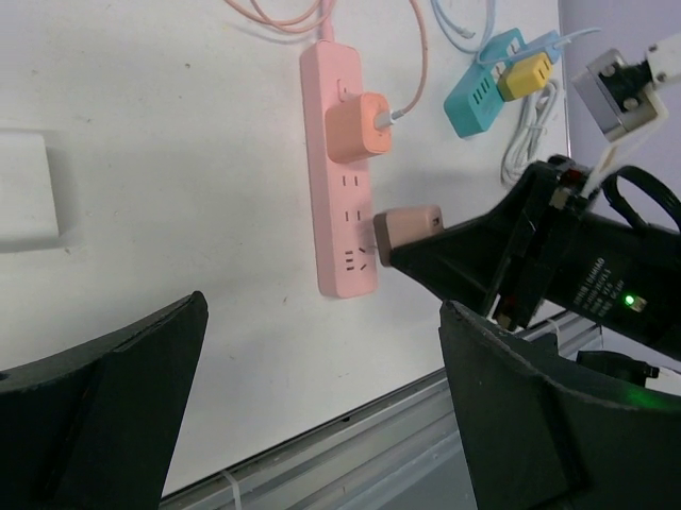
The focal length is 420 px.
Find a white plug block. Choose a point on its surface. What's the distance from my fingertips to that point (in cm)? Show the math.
Where the fingertips would meet: at (322, 307), depth ≈ 14.9 cm
White plug block: at (27, 199), depth ≈ 19.8 cm
Forward = object depth - fingertip depth = 19.8 - 14.9 = 4.9 cm
Right of the fingertips ≈ -14.4 cm
Down from the fingertips ≈ -4.6 cm
Distance = √(forward² + right² + down²) = √(4.9² + (-14.4)² + (-4.6)²) = 15.9 cm
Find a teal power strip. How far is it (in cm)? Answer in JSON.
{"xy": [474, 103], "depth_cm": 43.8}
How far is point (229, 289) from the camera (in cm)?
29.7
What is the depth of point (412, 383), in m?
0.421
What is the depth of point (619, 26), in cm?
64.9
